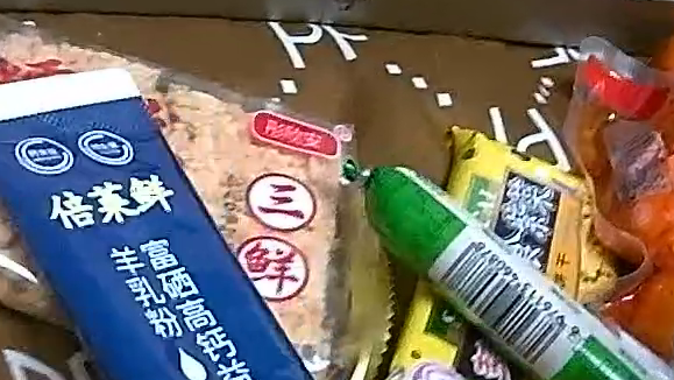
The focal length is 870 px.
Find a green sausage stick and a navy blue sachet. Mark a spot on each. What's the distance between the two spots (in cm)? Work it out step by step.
Green sausage stick: at (508, 295), depth ≈ 17.6 cm
Navy blue sachet: at (162, 318), depth ≈ 15.6 cm
Difference across the image ≈ 7.1 cm
Depth difference = 17.6 − 15.6 = 2.0 cm
Distance = √(difference across the image² + depth difference²) = √(7.1² + 2.0²) = 7.4 cm
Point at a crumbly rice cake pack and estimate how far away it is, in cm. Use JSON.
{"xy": [289, 234], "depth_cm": 19.6}
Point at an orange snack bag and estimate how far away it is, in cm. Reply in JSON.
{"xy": [671, 202], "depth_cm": 20.2}
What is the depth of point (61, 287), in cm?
15.9
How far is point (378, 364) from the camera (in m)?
0.183
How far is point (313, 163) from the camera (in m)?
0.211
